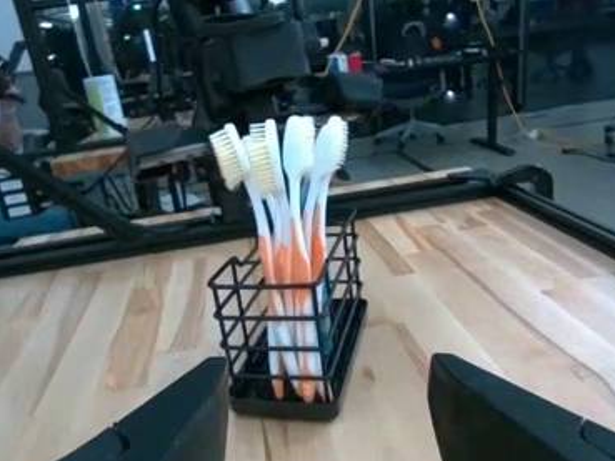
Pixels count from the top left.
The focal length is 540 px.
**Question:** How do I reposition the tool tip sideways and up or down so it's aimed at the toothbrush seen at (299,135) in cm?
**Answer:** left by 0.4, then up by 3.1

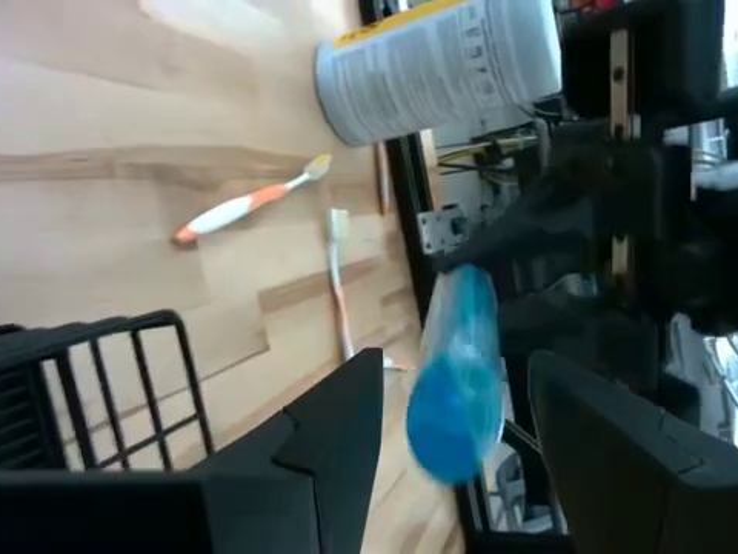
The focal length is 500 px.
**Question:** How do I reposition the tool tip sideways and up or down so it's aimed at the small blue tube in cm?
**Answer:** left by 0.0, then down by 0.5

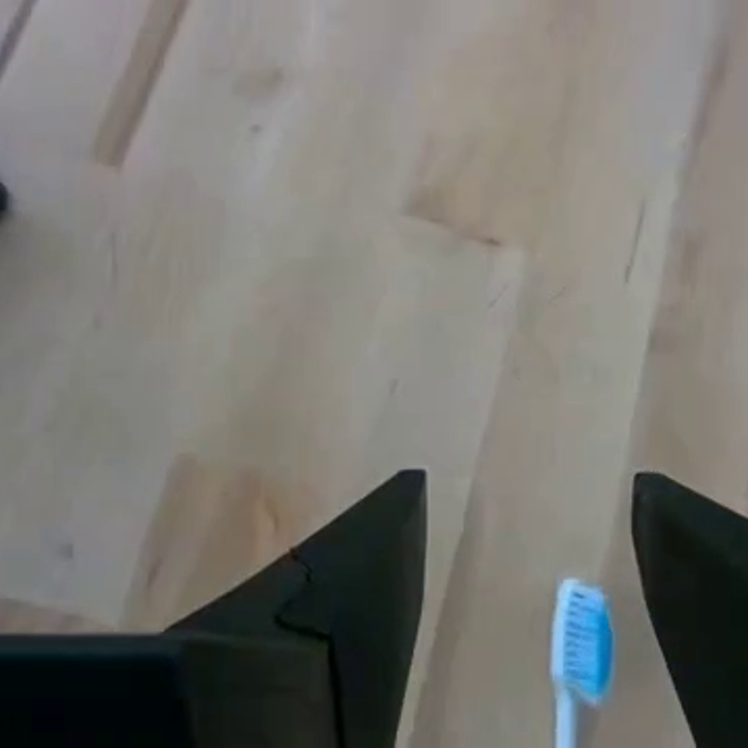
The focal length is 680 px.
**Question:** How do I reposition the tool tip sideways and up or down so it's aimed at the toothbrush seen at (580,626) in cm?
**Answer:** right by 2.1, then down by 7.5

